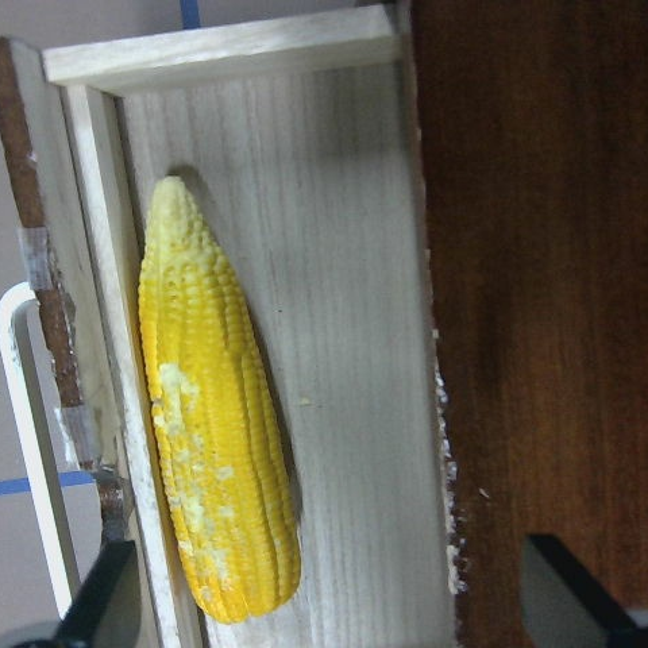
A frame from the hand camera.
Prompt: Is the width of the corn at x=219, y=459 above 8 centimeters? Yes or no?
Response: no

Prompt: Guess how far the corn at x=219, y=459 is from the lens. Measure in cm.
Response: Close to 25.7 centimeters.

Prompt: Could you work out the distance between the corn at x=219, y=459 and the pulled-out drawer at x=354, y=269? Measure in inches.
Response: Best guess: 4.2 inches.

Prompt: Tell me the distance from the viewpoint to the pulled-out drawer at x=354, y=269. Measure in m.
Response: About 0.292 meters from the camera.

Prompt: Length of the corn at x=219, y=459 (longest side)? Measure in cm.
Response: Roughly 19.3 centimeters.

